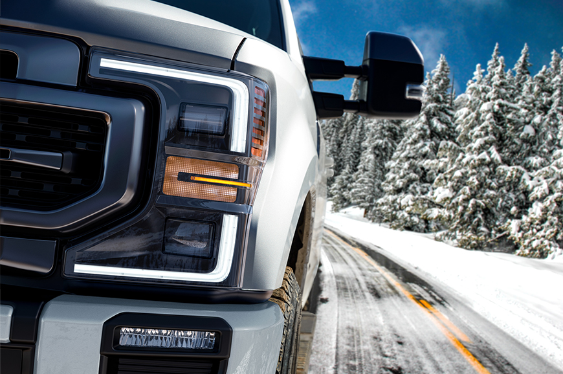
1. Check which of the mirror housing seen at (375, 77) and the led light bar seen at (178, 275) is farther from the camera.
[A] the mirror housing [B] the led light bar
A
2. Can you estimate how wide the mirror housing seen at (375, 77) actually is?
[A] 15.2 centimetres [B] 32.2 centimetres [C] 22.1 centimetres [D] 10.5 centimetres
B
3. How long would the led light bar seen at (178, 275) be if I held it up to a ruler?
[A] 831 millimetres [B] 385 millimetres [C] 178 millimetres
B
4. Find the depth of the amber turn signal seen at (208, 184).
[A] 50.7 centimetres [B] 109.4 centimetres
B
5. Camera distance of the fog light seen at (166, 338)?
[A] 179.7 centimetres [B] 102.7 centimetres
B
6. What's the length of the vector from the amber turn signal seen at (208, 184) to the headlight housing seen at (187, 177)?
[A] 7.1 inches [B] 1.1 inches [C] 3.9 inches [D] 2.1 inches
D
